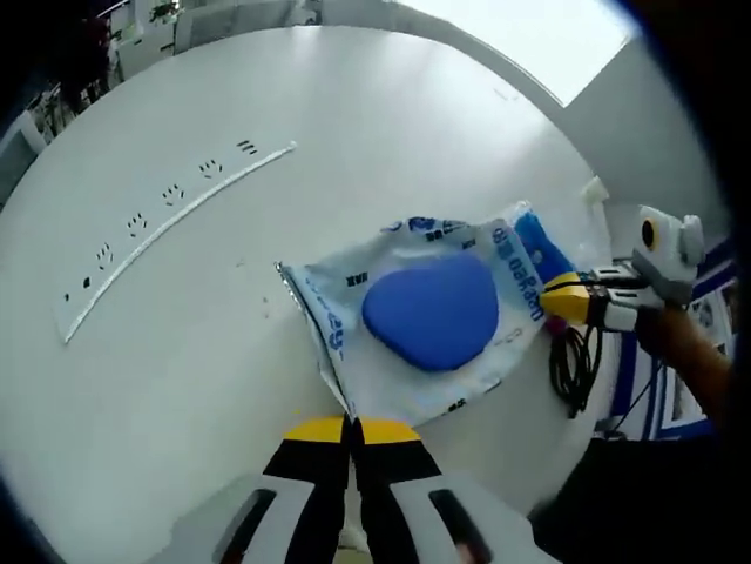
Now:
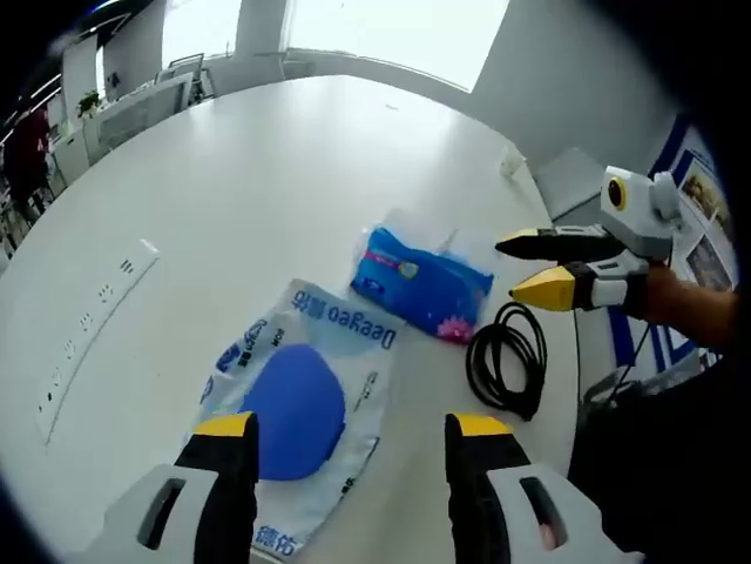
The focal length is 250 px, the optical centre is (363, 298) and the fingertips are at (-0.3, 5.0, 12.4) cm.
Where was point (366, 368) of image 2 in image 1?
[517, 322]
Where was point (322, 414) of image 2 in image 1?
[469, 329]
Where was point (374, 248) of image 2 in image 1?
[517, 227]
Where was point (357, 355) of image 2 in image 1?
[515, 307]
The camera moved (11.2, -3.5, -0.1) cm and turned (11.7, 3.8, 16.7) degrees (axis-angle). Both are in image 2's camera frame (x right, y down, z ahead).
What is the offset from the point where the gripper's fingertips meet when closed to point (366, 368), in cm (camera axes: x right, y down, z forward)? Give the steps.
Same point in image 1: (517, 322)
Lens distortion: too large to triangulate
Estimated depth ≈ 19.7 cm
Right of the camera = (x − centre x) × depth ÷ focal length = (366 − 363) × 19.7 ÷ 250 = 0.2 cm
Down from the camera = (y − centre y) × depth ÷ focal length = (368 − 298) × 19.7 ÷ 250 = 5.5 cm
From the fingertips = (right, down, depth) − fingertips = (0.2, 5.5, 19.7) − (-0.3, 5.0, 12.4) = (0.5, 0.5, 7.3) cm
Between the fingers? no
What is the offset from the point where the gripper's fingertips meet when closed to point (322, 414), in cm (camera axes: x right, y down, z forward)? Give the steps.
Same point in image 1: (469, 329)
Lens distortion: too large to triangulate
Estimated depth ≈ 17.1 cm
Right of the camera ≈ -3.1 cm
Down from the camera ≈ 8.6 cm
From the fingertips = (right, down, depth) − fingertips = (-3.1, 8.6, 17.1) − (-0.3, 5.0, 12.4) = (-2.8, 3.6, 4.7) cm
Between the fingers? no
